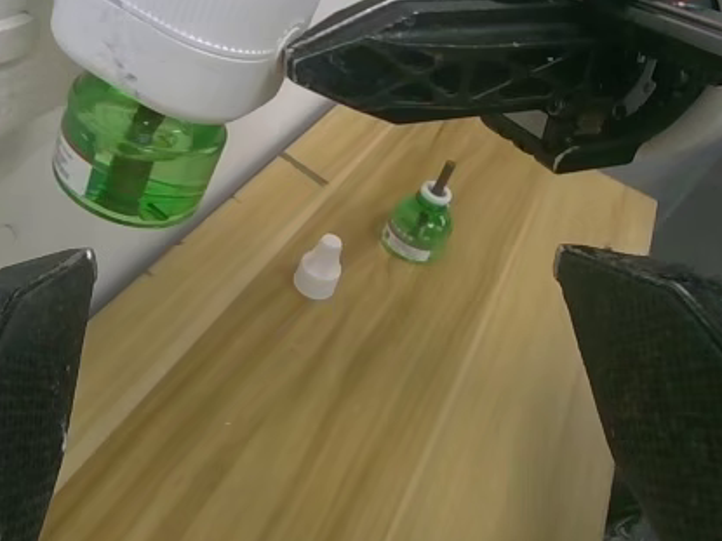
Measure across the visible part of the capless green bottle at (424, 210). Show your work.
Physical size ≈ 3.8 cm
Edges: (410, 195), (447, 237)
Size in the image = √((447 − 410)² + (237 − 195)²) = 56 px
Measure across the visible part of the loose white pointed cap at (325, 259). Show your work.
Physical size ≈ 4.3 cm
Edges: (306, 297), (337, 236)
Size in the image = √((337 − 306)² + (297 − 236)²) = 68 px
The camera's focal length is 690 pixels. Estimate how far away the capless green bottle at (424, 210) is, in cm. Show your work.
Depth = focal length × physical size / size in the image = 690 × 3.8 / 56 = 46.8 cm
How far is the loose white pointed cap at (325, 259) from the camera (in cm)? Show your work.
Depth = focal length × physical size / size in the image = 690 × 4.3 / 68 = 43.6 cm
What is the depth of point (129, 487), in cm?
31.1
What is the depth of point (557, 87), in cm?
15.7
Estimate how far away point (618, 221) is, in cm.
57.0
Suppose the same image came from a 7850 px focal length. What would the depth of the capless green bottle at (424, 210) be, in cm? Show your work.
Depth = focal length × physical size / size in the image = 7850 × 3.8 / 56 = 532.7 cm
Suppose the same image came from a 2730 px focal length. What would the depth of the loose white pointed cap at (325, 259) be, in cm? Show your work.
Depth = focal length × physical size / size in the image = 2730 × 4.3 / 68 = 172.6 cm
